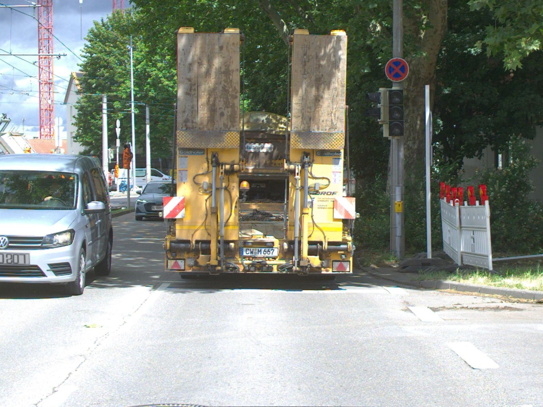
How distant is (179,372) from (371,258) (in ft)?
37.7

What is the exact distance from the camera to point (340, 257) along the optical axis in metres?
15.3

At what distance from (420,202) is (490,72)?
13.4 ft

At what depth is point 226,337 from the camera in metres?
11.0

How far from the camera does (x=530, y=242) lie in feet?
68.5

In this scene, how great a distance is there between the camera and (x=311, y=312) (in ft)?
43.1

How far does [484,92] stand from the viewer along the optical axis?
24521mm

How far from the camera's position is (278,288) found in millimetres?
15838

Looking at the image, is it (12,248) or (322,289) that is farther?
(322,289)

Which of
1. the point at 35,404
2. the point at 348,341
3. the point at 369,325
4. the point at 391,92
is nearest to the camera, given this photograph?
the point at 35,404

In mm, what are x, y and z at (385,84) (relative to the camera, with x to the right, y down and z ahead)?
(2374, -2473, 24311)

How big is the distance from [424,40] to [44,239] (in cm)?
936

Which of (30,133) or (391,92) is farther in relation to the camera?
(30,133)

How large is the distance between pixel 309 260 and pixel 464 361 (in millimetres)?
5452

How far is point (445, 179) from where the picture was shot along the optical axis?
21979 mm

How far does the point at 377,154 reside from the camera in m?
27.1

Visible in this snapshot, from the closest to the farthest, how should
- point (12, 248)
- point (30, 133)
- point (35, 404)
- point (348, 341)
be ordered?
point (35, 404) → point (348, 341) → point (12, 248) → point (30, 133)

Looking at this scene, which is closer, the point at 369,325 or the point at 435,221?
the point at 369,325

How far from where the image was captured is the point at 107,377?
28.9 feet

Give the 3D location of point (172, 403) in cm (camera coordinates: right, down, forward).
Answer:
(-67, 134, 784)

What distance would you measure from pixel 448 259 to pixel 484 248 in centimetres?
120

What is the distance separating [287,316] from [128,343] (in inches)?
99.3

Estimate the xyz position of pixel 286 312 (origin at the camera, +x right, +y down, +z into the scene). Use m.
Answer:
(0.17, 1.21, 12.97)
